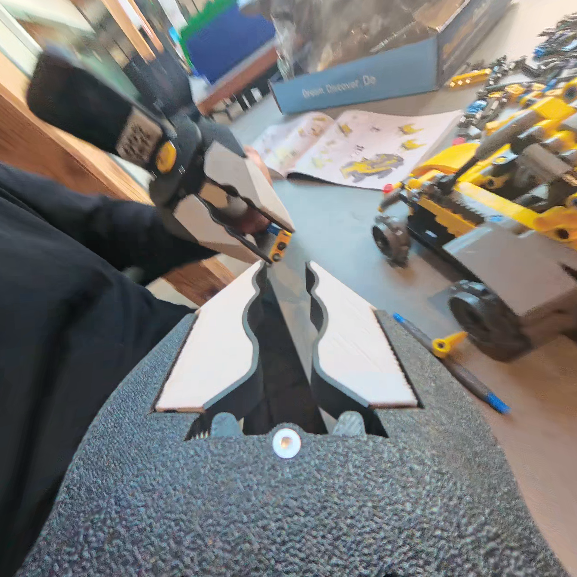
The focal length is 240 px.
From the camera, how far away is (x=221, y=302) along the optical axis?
100mm

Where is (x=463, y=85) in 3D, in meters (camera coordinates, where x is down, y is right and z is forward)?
(-0.243, 0.209, 0.290)

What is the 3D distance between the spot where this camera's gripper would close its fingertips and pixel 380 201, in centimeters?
15.0

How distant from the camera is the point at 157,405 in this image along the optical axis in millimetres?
63

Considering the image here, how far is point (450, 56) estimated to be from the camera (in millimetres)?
291

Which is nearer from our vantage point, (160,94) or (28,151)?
(28,151)

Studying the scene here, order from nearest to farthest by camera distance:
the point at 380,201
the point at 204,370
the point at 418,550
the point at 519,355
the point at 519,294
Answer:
the point at 418,550, the point at 204,370, the point at 519,294, the point at 519,355, the point at 380,201

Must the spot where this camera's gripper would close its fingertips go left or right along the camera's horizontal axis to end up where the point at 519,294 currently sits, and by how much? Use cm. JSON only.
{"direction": "right", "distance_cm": 9.1}

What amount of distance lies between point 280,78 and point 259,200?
477 millimetres

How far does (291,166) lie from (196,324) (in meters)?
0.34

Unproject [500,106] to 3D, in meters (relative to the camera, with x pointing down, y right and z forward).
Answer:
(-0.179, 0.208, 0.238)

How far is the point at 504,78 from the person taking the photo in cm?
26.3

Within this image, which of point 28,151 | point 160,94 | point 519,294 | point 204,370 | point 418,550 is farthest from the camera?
point 160,94

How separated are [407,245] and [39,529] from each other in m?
0.30

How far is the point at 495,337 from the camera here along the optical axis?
118mm

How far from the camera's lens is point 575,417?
109 millimetres

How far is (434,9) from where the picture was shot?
0.958ft

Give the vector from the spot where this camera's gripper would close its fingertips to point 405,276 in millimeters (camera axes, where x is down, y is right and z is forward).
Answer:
(5, 90, 33)

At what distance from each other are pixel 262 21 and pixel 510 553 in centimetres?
99.6

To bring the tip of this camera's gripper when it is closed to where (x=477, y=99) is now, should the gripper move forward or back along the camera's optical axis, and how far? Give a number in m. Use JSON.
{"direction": "forward", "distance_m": 0.107}

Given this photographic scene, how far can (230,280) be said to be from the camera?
125.0 centimetres

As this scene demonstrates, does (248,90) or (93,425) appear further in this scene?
(248,90)

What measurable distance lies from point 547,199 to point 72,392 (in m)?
0.32

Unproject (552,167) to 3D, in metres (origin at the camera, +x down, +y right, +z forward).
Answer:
(-0.045, 0.099, 0.090)

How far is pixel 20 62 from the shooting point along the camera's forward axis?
9.302ft

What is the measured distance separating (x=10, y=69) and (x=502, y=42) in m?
1.08

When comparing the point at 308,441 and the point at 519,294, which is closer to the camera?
the point at 308,441
